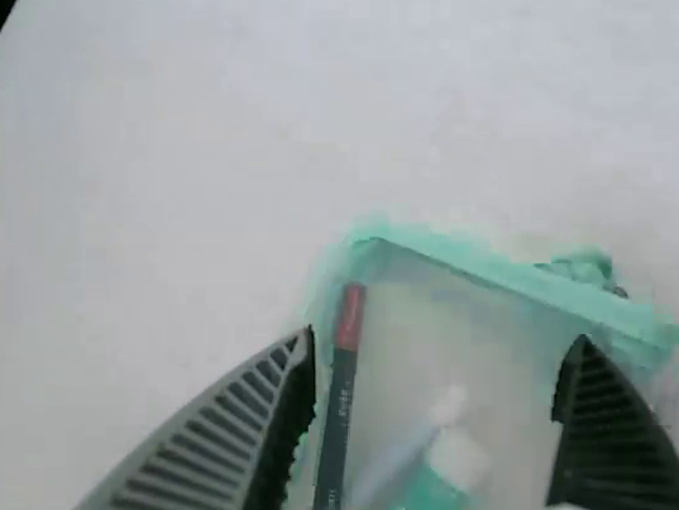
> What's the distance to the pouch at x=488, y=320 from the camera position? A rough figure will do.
Roughly 21 cm.
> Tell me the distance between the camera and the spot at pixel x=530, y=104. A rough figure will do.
Roughly 21 cm.
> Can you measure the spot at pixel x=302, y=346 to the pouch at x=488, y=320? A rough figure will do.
Roughly 10 cm.
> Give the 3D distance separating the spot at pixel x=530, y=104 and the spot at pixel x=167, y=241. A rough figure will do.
Roughly 16 cm.
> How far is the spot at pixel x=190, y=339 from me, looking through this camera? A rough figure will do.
Roughly 25 cm.
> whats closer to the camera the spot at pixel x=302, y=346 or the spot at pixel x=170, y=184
The spot at pixel x=302, y=346.
